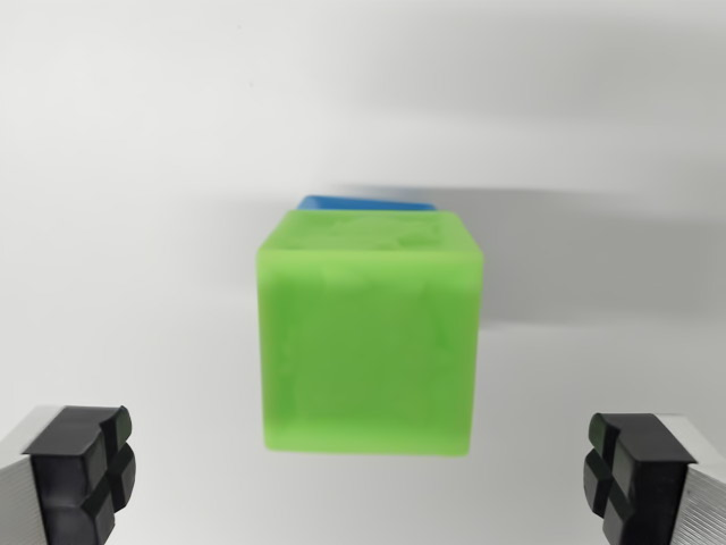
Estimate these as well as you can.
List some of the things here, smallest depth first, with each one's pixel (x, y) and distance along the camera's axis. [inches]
- green cube: [369, 320], 5.4 in
- blue block: [311, 202], 8.9 in

